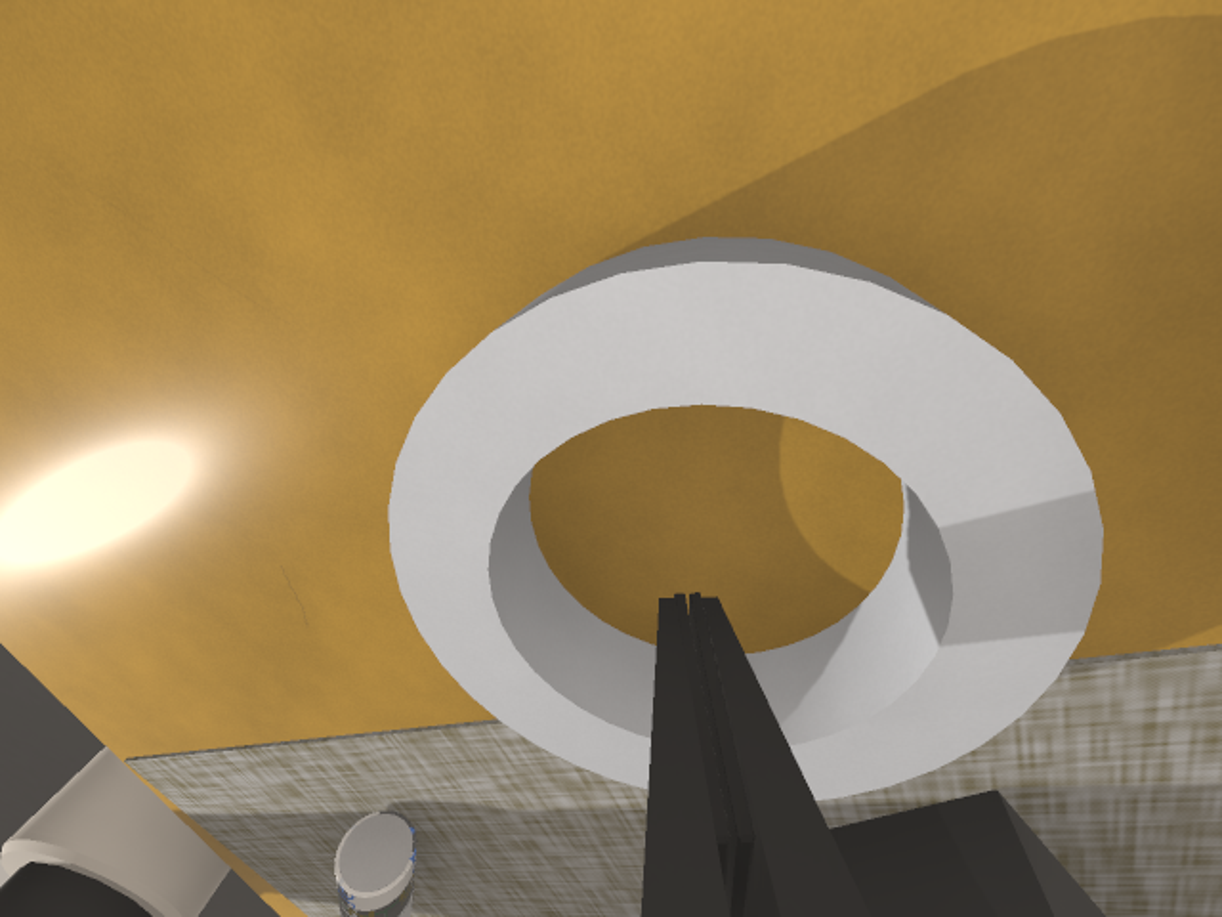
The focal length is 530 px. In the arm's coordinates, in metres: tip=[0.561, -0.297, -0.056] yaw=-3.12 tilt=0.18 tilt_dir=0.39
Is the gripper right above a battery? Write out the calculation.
Battery: pixel (377, 866)
Going straight down, the gripper lands at: (691, 544)
Offset right in the picture ≈ -0.102 m
Offset up in the picture ≈ -0.132 m
Picture right, in the arm's axes = (cos(yaw), sin(yaw)) = (cos(-3.12), sin(-3.12)) = (-1.000, -0.022)
Picture up, in the arm's axes = (-sin(yaw), cos(yaw)) = (0.022, -1.000)
Move = offset right · picture right + offset up · picture up = -0.102 · (-1.000, -0.022) + (-0.132) · (0.022, -1.000) = (0.099, 0.134) m
New position = tip + move = (0.561, -0.297) + (0.099, 0.134) = (0.660, -0.163) m
Length of the move = √(0.099² + 0.134²) = 0.167 m
Lined up (within 0.02 m)? 0.167 ≥ 0.02, so no
